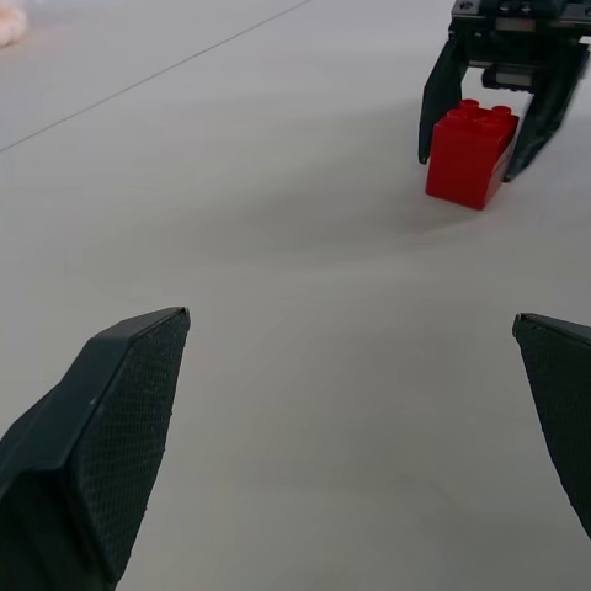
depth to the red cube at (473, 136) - 23cm.
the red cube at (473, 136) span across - 4cm.
